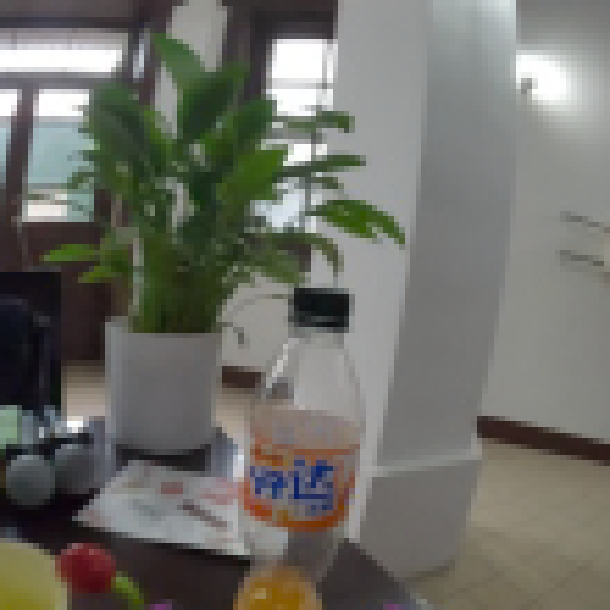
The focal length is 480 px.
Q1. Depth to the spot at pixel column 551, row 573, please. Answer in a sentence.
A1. Seen from the camera, the spot at pixel column 551, row 573 lies at a depth of 1.43 m.

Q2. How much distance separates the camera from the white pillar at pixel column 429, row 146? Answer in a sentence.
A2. The picture puts the white pillar at pixel column 429, row 146 at a depth of 1.14 m.

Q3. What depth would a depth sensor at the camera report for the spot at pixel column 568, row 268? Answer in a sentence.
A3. Along the camera's viewing axis, the spot at pixel column 568, row 268 is 2.75 m out.

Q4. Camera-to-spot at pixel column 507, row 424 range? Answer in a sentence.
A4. The distance from the camera to the spot at pixel column 507, row 424 comes out to 2.92 m.

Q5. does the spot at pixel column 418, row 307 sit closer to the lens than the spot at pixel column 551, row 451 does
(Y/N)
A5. Y

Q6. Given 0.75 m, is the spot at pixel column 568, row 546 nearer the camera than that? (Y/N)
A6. N

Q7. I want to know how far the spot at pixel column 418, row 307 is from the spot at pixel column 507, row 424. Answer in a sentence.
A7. The straight-line distance between the spot at pixel column 418, row 307 and the spot at pixel column 507, row 424 is 2.13 m.

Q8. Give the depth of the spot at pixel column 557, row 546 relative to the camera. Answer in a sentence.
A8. Looking through the camera, the spot at pixel column 557, row 546 is about 1.63 m away.

